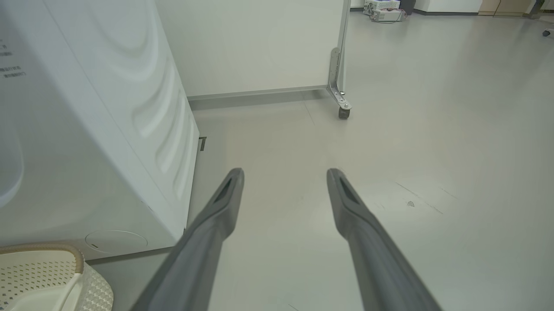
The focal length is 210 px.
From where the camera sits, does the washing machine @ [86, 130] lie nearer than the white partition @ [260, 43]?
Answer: Yes.
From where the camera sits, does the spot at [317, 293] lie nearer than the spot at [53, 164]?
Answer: No.
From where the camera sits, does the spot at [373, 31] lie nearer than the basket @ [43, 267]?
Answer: No.
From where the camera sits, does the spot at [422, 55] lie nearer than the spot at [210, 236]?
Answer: No.
